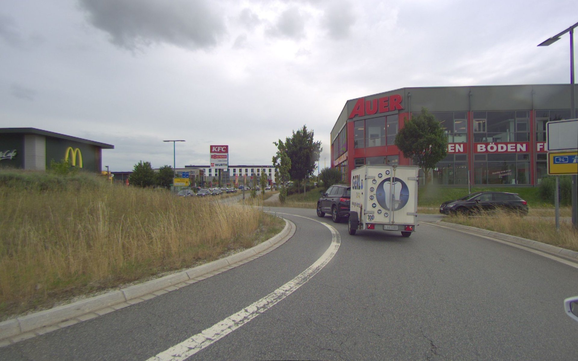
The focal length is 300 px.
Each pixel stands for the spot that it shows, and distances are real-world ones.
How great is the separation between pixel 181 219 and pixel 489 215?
1232 centimetres

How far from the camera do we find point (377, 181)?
7.93 m

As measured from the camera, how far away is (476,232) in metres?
10.2

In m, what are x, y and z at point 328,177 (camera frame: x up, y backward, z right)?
(0.69, -37.02, 4.65)

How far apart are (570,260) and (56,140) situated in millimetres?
55721

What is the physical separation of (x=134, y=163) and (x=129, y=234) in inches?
2237

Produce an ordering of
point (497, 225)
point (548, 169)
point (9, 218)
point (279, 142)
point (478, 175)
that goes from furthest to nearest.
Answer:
point (478, 175) > point (279, 142) > point (497, 225) > point (548, 169) > point (9, 218)

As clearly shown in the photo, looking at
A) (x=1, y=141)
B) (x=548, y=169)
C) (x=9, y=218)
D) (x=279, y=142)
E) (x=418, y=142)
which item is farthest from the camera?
(x=1, y=141)

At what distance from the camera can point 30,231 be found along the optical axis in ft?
19.6

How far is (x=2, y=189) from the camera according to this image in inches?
312

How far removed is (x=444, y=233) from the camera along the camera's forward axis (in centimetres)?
953

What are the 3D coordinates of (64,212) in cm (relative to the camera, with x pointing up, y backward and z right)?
(-72, -750, -572)

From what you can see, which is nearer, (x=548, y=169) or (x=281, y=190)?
(x=548, y=169)

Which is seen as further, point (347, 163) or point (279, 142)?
point (347, 163)

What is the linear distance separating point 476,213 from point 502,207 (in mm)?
1690

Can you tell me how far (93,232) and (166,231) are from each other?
149 cm

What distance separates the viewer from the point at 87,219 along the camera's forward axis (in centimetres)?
699

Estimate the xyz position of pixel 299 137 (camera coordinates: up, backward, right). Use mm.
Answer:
(5210, -35205, 1039)

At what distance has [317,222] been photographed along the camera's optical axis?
11.6 metres

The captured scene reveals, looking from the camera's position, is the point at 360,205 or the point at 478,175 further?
the point at 478,175

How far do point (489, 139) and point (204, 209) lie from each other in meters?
34.0

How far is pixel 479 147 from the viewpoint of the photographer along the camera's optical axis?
33.0 m

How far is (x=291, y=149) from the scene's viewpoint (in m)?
34.4
